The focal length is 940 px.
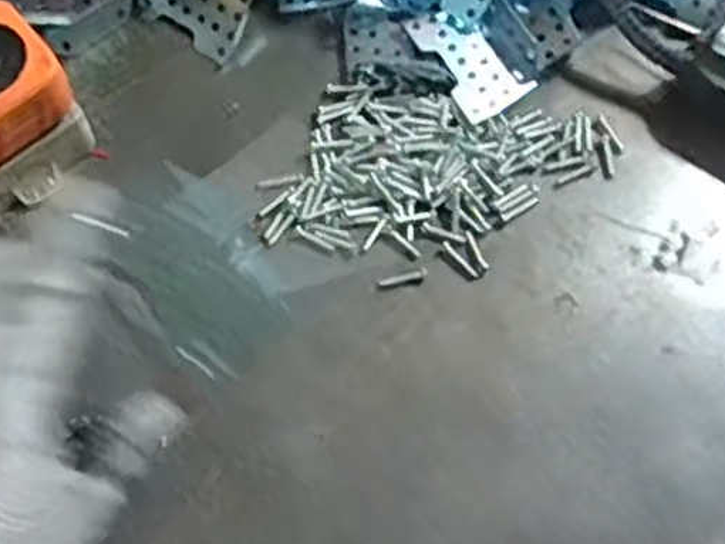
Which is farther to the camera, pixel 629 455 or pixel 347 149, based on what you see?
pixel 347 149

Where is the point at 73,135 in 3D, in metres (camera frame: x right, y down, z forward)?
(-0.144, -0.068, 0.460)

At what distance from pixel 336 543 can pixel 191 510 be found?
0.211 ft

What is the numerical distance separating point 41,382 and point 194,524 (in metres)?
0.143

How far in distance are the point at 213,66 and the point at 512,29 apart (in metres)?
0.163

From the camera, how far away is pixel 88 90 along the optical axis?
501 millimetres

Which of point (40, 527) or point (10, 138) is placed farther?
point (10, 138)

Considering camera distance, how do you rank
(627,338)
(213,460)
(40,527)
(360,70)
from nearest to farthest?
1. (40,527)
2. (213,460)
3. (627,338)
4. (360,70)

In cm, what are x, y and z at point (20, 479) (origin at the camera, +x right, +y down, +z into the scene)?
(-10.3, 6.2, 27.9)

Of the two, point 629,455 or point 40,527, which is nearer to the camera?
point 40,527

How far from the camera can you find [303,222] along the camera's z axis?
1.527ft

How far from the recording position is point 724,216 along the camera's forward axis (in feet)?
1.571

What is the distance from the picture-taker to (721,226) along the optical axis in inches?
18.77

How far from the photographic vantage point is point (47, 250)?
12.40 inches

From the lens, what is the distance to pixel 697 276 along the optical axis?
0.468 meters

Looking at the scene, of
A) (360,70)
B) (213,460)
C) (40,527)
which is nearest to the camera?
(40,527)

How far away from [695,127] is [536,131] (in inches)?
3.55

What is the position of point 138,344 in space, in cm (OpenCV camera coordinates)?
(-8.1, 2.6, 33.8)

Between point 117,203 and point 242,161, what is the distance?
163 mm

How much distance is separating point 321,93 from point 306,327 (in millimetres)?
137

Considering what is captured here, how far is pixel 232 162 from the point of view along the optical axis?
0.487 m

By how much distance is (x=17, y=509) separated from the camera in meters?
0.279

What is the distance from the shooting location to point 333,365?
43.3 centimetres
